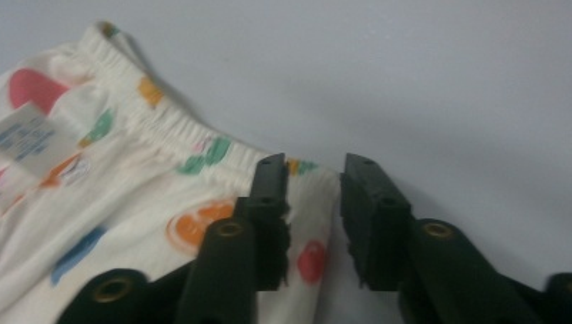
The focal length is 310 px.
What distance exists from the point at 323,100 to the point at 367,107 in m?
0.021

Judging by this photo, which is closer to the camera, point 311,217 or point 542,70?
point 311,217

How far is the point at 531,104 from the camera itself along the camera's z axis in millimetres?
134

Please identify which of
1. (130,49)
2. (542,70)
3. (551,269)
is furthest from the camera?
(130,49)

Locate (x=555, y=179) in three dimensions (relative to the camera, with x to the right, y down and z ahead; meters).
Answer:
(0.104, 0.007, 0.119)

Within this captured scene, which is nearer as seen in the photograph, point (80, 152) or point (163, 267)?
point (163, 267)

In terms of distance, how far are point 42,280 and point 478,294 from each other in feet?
0.443

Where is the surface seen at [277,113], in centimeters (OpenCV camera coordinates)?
(-0.4, -2.3, 15.1)

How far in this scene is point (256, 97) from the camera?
157 mm

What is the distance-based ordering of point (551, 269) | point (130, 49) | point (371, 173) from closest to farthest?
1. point (371, 173)
2. point (551, 269)
3. point (130, 49)

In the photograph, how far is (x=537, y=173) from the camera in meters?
0.121

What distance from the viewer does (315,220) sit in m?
0.099

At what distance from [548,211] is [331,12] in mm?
139

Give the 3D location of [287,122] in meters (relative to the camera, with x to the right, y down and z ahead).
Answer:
(0.001, -0.019, 0.148)

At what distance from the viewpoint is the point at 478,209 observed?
11.9cm

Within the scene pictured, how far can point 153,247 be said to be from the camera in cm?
9.9

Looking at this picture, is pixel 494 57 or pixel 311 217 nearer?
pixel 311 217

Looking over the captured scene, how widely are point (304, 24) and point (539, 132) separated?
12.3 cm

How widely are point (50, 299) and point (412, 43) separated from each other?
187 millimetres

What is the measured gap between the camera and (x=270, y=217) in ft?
0.245

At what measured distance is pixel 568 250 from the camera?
0.108 meters

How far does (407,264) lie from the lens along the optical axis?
7.3 cm

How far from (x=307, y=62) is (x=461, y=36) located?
0.255 feet
